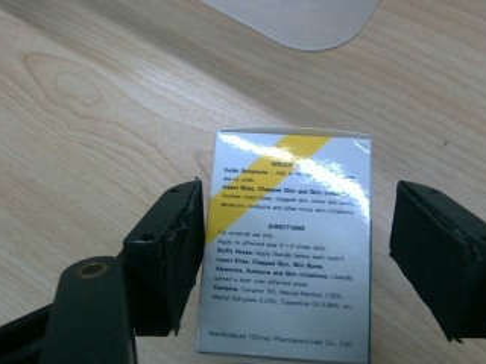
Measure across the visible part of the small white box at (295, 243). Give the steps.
True span ≈ 4.2 cm
Opposite edges: (206, 238), (370, 248)
Span in pixels = √((370 − 206)² + (248 − 238)²) = 164 px
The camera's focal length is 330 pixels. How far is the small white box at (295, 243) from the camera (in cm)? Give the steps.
Depth = focal length × true span / span in pixels = 330 × 4.2 / 164 = 8.5 cm
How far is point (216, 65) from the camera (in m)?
0.149
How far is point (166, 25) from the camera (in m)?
0.154
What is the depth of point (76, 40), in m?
0.153
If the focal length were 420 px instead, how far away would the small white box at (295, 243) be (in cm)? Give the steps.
Depth = focal length × true span / span in pixels = 420 × 4.2 / 164 = 10.8 cm
